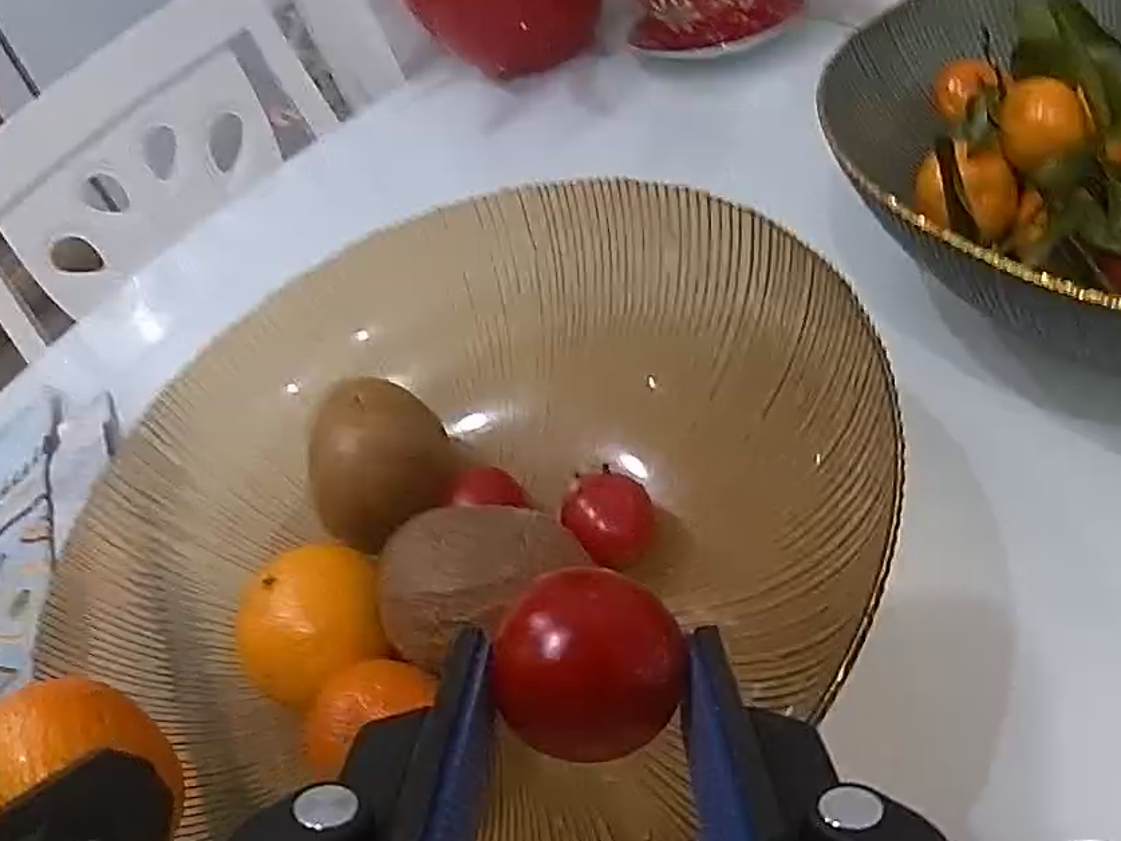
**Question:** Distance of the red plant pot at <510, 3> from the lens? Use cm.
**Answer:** 51.8

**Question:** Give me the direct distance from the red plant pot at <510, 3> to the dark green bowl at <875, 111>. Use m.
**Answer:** 0.326

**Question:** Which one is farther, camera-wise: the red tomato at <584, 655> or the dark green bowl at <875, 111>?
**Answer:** dark green bowl

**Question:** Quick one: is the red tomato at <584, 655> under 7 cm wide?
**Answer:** Yep

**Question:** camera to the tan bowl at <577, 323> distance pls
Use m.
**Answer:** 0.303

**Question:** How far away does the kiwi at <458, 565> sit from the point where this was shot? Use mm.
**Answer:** 228

